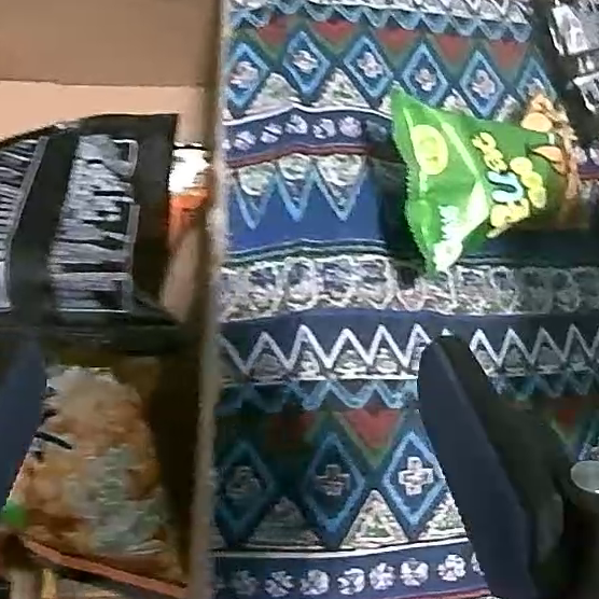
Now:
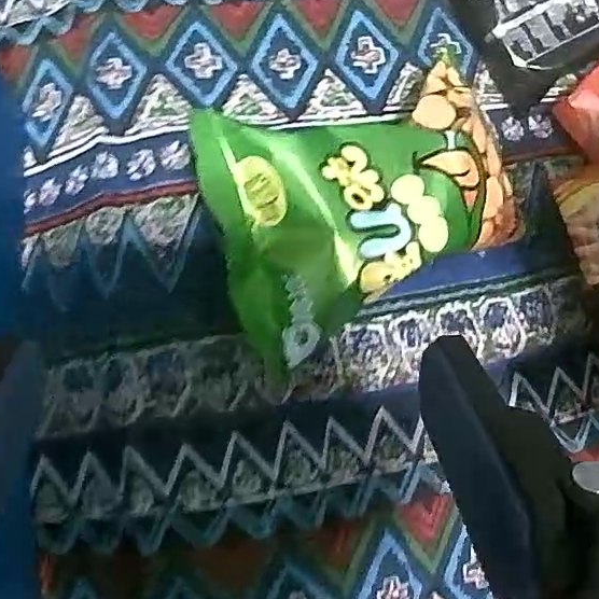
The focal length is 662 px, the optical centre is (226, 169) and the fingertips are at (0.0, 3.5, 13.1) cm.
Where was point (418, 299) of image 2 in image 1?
[507, 259]
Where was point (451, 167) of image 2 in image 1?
[550, 156]
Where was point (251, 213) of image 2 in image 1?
[421, 163]
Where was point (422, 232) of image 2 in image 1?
[530, 193]
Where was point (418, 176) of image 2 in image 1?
[528, 158]
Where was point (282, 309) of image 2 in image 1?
[437, 229]
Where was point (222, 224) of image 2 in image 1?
[405, 165]
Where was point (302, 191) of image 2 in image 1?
[457, 152]
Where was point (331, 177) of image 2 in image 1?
[476, 146]
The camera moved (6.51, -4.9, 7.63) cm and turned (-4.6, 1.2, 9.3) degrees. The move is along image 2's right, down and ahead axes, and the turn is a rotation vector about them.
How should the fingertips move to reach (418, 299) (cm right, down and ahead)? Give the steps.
Same point in image 1: (507, 259)
Lens distortion: large, but it has little effect on this depth
Without the rotation = (507, 259) rotated by (4.6, -1.2, -9.3) degrees = (496, 160)
Parallax in y = 160 − 299 = -139 px
Pixels from centre = 160 − 169 = -9 px
Depth = (focal length × move down − pixels from centre × move ahead) ÷ parallax = (662 × (-4.9) − (-9) × 7.63) ÷ (-139) = (-3243.8 − (-68.67)) ÷ (-139) = -3175.13 ÷ (-139) = 22.8 cm
Right of the camera ≈ 6.9 cm
Down from the camera ≈ 4.7 cm
Offset = (right, down, depth) − fingertips = (6.9, 4.7, 22.8) − (0.0, 3.5, 13.1) = (6.9, 1.2, 9.7) cm
Between the fingers? no
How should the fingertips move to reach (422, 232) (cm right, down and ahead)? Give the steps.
Same point in image 1: (530, 193)
Lens distortion: large, but it has little effect on this depth
Without the rotation = (530, 193) rotated by (4.6, -1.2, -9.3) degrees = (510, 92)
Parallax in y = 92 − 232 = -140 px
Pixels from centre = 92 − 169 = -77 px
Depth = (focal length × move down − pixels from centre × move ahead) ÷ parallax = (662 × (-4.9) − (-77) × 7.63) ÷ (-140) = (-3243.8 − (-587.51)) ÷ (-140) = -2656.29 ÷ (-140) = 19.0 cm
Right of the camera ≈ 5.8 cm
Down from the camera ≈ 1.9 cm
Offset = (right, down, depth) − fingertips = (5.8, 1.9, 19.0) − (0.0, 3.5, 13.1) = (5.8, -1.6, 5.9) cm
Between the fingers? no
